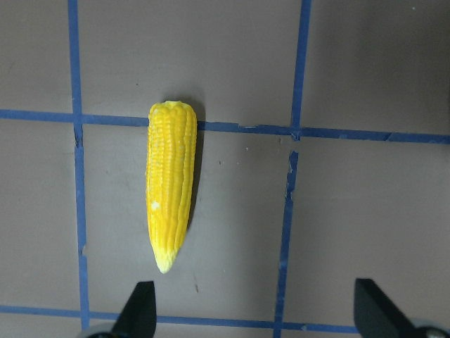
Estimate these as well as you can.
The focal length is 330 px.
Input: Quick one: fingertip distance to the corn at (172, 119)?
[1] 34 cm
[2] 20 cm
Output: 2
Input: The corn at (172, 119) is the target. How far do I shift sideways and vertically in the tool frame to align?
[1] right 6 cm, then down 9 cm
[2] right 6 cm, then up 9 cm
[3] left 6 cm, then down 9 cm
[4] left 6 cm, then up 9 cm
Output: 4
